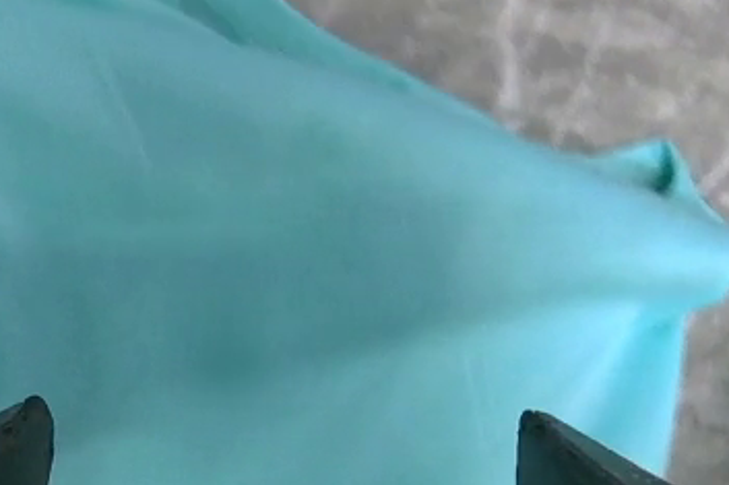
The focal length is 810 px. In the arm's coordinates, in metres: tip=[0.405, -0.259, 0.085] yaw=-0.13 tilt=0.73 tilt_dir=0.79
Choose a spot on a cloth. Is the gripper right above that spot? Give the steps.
Cloth: at (286, 283)
Going straight down, the gripper lands at: (192, 347)
Error right in the image ≈ 0.023 m
Error up in the image ≈ 0.012 m
Image right, in the arm's axes = (cos(yaw), sin(yaw)) = (cos(-0.13), sin(-0.13)) = (0.992, -0.130)
Image up, in the arm's axes = (-sin(yaw), cos(yaw)) = (0.130, 0.992)
Move = error right · image right + error up · image up = 0.023 · (0.992, -0.130) + 0.012 · (0.130, 0.992) = (0.024, 0.009) m
Goal = tip + move = (0.405, -0.259) + (0.024, 0.009) = (0.429, -0.250) m
Distance to move = √(0.024² + 0.009²) = 0.026 m
Lined up (within 0.02 m)? 0.026 ≥ 0.02, so no
